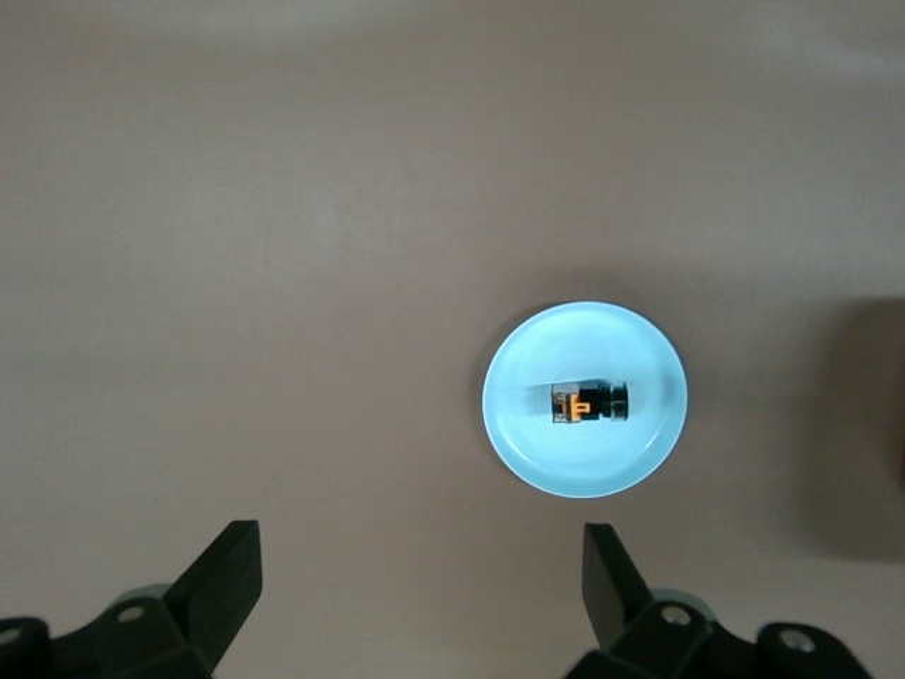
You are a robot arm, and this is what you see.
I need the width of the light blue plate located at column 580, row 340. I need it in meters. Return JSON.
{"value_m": 0.187}

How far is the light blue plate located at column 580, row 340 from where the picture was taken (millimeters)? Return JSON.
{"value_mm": 506}

